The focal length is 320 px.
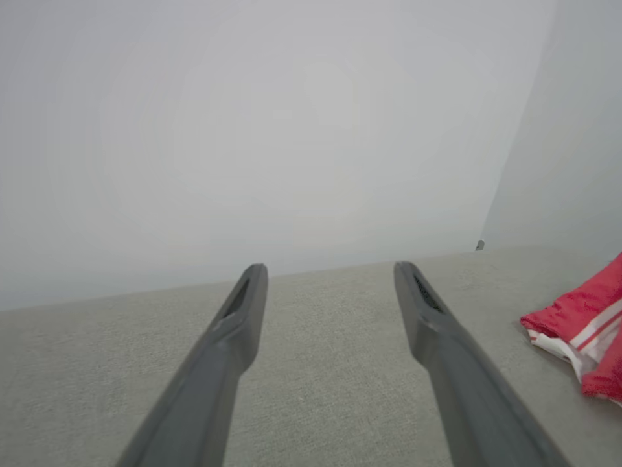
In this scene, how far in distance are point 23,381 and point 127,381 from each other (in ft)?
0.277

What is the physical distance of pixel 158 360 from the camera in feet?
0.867

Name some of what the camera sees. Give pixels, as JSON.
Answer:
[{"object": "pale wall", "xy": [211, 130]}]

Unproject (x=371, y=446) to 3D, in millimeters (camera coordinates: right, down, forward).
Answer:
(39, 136, 200)

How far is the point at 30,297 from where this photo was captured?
1.359 ft

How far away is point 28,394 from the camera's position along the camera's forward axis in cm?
24.1

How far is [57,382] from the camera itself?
24.9 cm

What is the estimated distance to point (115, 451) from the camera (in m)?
0.202

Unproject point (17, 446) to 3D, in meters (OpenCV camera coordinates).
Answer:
(-0.189, 0.137, 0.206)

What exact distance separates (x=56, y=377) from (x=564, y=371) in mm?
408

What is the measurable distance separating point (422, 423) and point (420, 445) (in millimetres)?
16

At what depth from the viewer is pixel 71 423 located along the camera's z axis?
0.220 metres

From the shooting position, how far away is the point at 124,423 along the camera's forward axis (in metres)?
0.218

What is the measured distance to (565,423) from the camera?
0.686 ft
